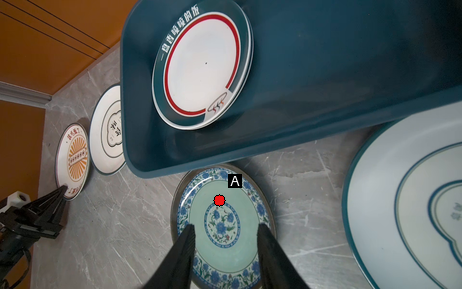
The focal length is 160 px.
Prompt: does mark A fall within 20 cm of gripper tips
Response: Yes.

